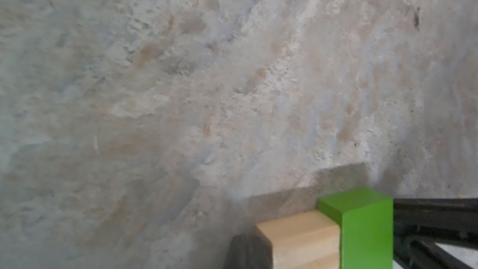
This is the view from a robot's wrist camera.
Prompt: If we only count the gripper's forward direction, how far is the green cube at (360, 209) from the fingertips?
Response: roughly 1.4 cm

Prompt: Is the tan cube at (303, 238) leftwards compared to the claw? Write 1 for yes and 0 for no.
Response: 0

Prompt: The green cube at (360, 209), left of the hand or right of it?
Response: right

